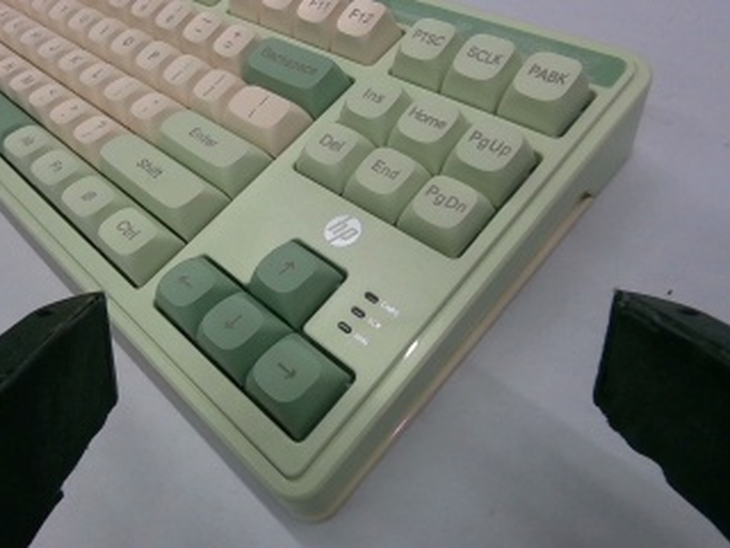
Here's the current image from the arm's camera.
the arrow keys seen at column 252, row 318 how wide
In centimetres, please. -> 1.7 cm
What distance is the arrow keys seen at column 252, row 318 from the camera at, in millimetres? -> 118 mm
